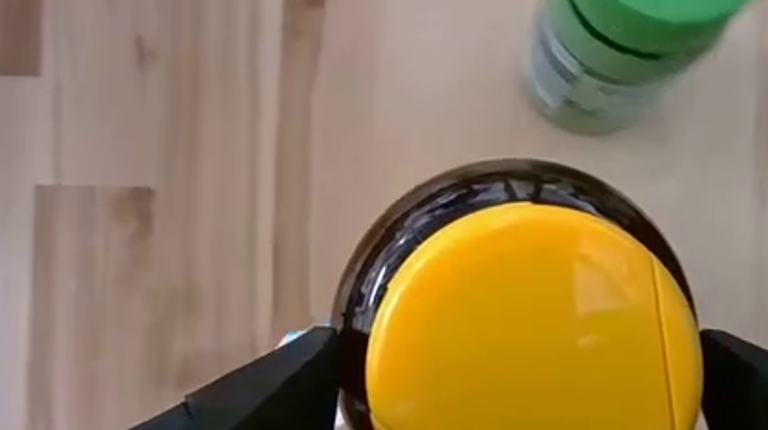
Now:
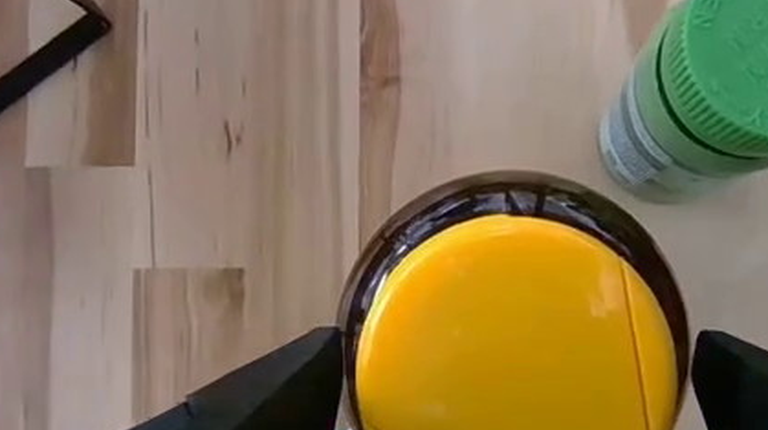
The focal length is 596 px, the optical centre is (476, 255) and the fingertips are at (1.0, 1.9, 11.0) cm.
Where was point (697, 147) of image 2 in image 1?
[612, 51]
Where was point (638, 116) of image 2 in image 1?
[553, 33]
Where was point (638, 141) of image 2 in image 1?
[555, 59]
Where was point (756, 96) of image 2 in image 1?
out of view
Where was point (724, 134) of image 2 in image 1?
[636, 30]
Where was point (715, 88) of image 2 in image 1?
out of view
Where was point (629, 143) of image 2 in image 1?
[546, 63]
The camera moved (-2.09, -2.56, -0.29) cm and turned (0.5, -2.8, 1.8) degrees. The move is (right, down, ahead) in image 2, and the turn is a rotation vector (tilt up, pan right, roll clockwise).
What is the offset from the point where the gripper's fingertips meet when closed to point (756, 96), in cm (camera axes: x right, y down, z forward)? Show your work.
In image 1: out of view, so can't triangulate
Depth by eye ≈ 12.6 cm
Right of the camera = (x - centre x) × depth / focal length = (756 - 476) × 12.6 / 596 = 5.9 cm
Down from the camera = (y - centre y) × depth / focal length = (96 - 255) × 12.6 / 596 = -3.4 cm
Offset = (right, down, depth) - fingertips = (5.9, -3.4, 12.6) - (1.0, 1.9, 11.0) = (4.9, -5.3, 1.6) cm
Would the fingertips close on that exact spot? no
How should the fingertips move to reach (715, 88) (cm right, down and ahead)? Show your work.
In image 1: out of view, so can't triangulate
Depth by eye ≈ 12.7 cm
Right of the camera = (x - centre x) × depth / focal length = (715 - 476) × 12.7 / 596 = 5.1 cm
Down from the camera = (y - centre y) × depth / focal length = (88 - 255) × 12.7 / 596 = -3.6 cm
Offset = (right, down, depth) - fingertips = (5.1, -3.6, 12.7) - (1.0, 1.9, 11.0) = (4.1, -5.5, 1.7) cm
Would the fingertips close on that exact spot? no
